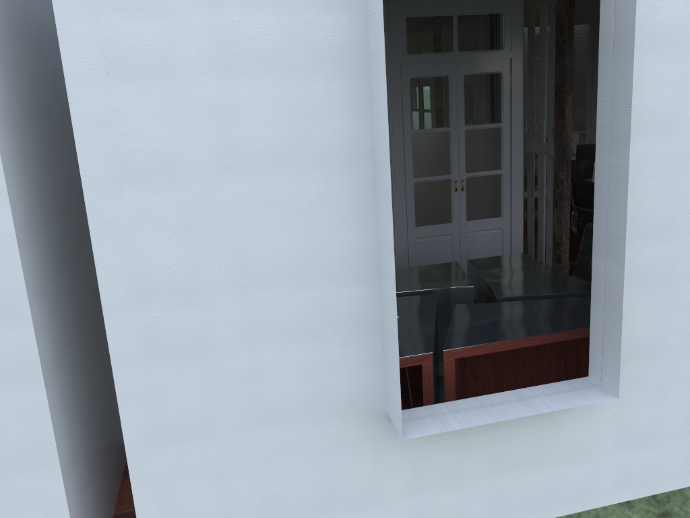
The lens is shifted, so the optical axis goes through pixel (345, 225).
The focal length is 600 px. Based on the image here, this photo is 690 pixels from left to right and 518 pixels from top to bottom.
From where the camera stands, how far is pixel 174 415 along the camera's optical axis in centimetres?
229

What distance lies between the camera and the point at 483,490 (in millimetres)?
2689

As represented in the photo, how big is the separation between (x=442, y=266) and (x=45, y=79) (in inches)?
116

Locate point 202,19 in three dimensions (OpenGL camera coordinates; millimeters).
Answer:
(-484, 697, -2024)

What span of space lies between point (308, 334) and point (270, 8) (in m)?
1.22

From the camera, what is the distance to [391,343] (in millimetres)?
2303

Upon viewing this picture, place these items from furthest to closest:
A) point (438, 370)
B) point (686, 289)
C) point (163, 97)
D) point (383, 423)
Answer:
point (438, 370) → point (686, 289) → point (383, 423) → point (163, 97)

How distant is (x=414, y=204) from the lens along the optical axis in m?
5.43

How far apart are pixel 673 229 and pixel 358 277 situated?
1.43m

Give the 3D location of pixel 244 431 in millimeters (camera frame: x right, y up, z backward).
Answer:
(-400, -817, -2371)

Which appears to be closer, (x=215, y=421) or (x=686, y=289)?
(x=215, y=421)

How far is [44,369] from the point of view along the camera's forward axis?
218 cm

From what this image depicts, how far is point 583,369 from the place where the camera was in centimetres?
376

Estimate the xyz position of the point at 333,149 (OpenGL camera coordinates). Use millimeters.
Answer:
(-41, 283, -2216)

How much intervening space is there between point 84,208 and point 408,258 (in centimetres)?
311

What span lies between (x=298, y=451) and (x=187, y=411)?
485 mm

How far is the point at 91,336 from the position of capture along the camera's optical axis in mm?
2954

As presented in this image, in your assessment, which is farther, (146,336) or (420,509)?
(420,509)

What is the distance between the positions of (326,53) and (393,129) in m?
3.12

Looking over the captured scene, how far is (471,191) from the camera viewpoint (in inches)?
218

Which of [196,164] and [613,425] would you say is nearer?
[196,164]

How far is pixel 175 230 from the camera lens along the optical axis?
2149 mm

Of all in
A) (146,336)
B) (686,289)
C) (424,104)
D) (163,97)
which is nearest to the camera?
(163,97)
